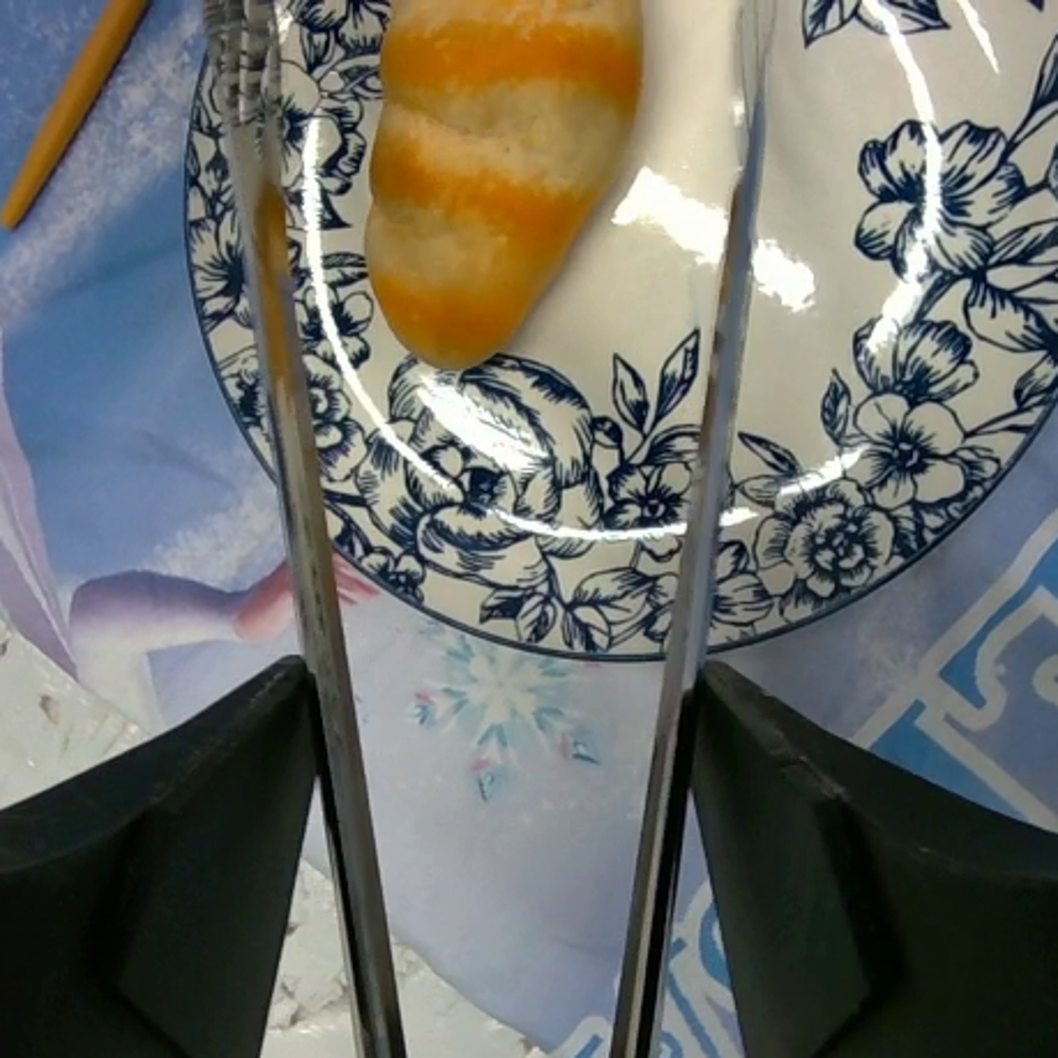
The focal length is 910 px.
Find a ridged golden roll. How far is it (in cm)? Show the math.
Pixel: (496, 162)
Edges: (369, 177), (611, 187)
Span in pixels = sqrt((611 - 369)^2 + (187 - 177)^2) = 242 px
Physical span: about 5.5 cm
Depth = focal length * physical span / span in pixels = 910 * 5.5 / 242 = 20.7 cm
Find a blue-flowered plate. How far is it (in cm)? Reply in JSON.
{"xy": [923, 439], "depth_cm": 21.2}
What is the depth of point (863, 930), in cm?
7.3
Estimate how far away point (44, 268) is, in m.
0.268
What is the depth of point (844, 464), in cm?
22.0
